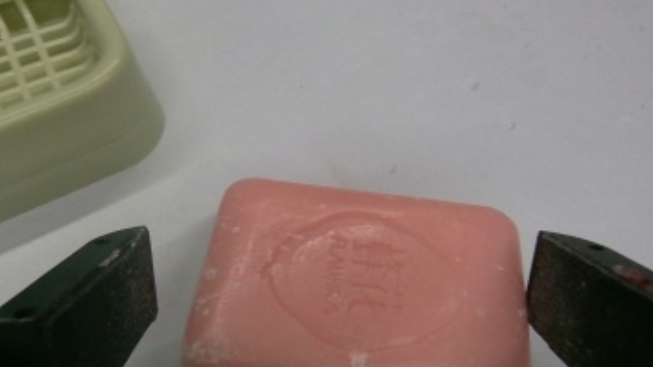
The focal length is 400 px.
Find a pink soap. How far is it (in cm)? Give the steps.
Location: (360, 312)
Edges: (199, 280), (527, 323)
Apparent size = √((527 - 199)² + (323 - 280)²) = 331 px
Actual size ≈ 7.3 cm
Distance = focal length × actual size / apparent size = 400 × 7.3 / 331 = 8.8 cm
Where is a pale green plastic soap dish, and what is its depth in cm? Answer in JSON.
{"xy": [35, 115], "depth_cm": 10.8}
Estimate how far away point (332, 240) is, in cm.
9.5
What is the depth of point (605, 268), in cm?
6.9
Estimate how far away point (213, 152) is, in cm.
14.2
